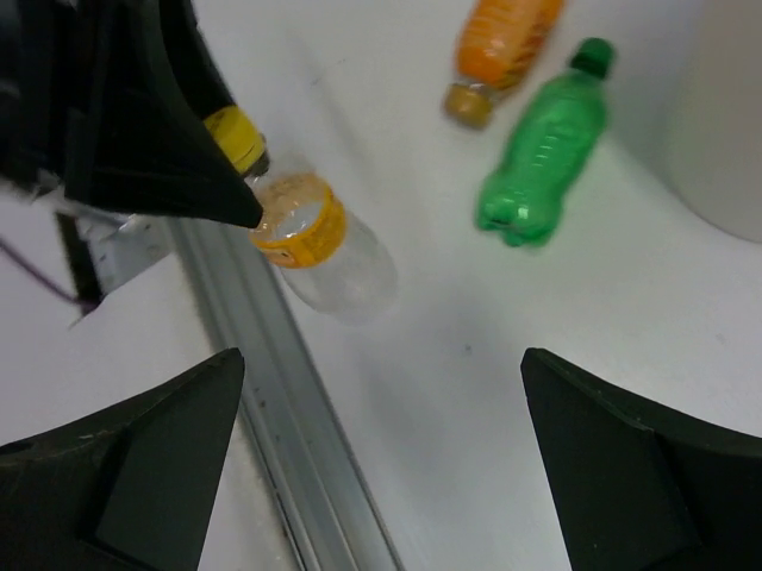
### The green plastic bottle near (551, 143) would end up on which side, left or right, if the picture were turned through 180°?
Left

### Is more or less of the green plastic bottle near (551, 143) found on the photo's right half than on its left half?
More

